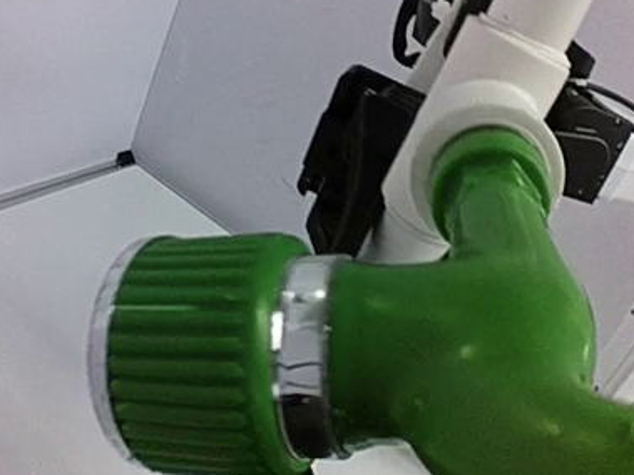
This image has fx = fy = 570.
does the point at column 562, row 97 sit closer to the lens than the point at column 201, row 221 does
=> yes
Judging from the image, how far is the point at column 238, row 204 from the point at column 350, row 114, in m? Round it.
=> approximately 0.70 meters
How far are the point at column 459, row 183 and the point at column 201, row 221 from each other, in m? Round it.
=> approximately 0.79 meters
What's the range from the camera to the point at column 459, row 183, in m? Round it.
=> approximately 0.12 meters
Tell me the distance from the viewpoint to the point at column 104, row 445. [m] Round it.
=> approximately 0.50 meters
